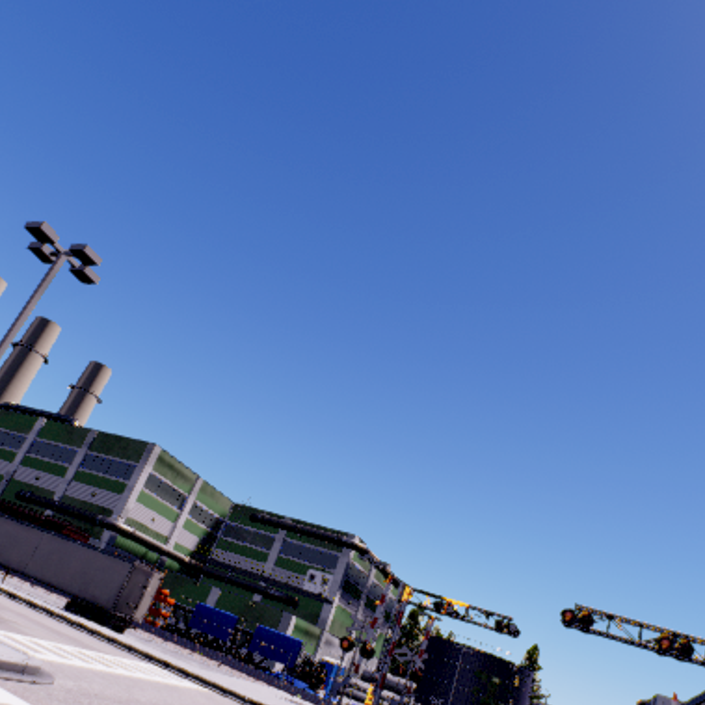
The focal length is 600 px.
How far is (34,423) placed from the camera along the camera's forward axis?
208 ft

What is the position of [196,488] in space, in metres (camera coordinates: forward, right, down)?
(61.97, -16.82, 15.11)

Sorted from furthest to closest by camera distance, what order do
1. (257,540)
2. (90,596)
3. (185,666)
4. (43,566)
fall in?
(257,540)
(43,566)
(90,596)
(185,666)

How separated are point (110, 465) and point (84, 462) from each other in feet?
11.4

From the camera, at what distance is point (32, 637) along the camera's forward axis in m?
18.1

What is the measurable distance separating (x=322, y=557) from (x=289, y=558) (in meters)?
3.82

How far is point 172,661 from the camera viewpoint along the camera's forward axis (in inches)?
973

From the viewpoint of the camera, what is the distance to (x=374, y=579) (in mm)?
68490

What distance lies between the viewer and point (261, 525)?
65.8 m

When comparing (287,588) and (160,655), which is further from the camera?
(287,588)

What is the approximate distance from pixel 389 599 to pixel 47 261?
68.0 m

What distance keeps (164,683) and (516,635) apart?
2530 cm

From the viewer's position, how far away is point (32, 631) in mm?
19398

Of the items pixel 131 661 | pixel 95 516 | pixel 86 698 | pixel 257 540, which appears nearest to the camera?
pixel 86 698

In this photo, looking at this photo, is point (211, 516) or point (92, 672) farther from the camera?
point (211, 516)

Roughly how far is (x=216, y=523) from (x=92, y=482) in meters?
15.7

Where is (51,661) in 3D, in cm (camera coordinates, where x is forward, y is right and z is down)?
(1512, -817, 847)

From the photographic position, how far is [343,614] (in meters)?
61.2

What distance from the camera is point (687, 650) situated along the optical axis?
2597 cm

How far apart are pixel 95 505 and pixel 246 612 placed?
17.5 m

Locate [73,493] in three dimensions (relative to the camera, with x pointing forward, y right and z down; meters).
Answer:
(56.05, -27.30, 14.31)

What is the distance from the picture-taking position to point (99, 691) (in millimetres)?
13646

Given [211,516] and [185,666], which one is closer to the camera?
[185,666]
